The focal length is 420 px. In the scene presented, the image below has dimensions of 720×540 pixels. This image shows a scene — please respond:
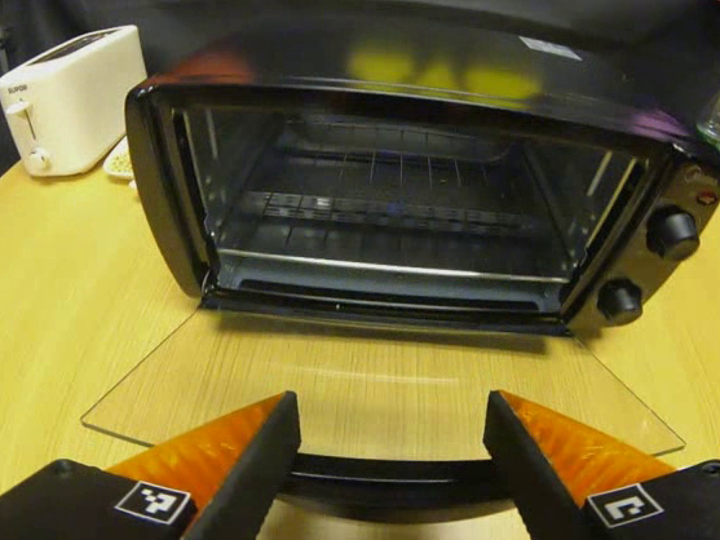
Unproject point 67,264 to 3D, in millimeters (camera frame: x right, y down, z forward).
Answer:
(-264, 1, 304)

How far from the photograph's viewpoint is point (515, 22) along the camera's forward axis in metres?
0.48

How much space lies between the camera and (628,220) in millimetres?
178

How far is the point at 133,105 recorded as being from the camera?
0.16 m

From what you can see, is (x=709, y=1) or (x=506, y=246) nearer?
(x=506, y=246)

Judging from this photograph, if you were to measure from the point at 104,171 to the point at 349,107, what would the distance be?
1.287 feet

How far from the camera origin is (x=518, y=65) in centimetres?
19.7

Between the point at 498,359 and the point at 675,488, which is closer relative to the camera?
the point at 675,488

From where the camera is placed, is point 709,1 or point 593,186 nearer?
point 593,186

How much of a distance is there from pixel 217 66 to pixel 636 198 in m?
0.22

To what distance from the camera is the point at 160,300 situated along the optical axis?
286mm

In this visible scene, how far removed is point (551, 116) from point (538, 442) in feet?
0.45

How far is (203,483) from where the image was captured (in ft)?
0.30

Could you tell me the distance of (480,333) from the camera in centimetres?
27.0

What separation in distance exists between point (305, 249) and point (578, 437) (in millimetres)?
213

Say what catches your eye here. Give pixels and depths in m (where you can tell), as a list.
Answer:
- black electric oven [407, 190]
- white toaster [71, 97]: 0.328 m

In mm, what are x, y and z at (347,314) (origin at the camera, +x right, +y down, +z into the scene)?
(-8, 31, 254)

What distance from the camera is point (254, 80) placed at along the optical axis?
152 mm
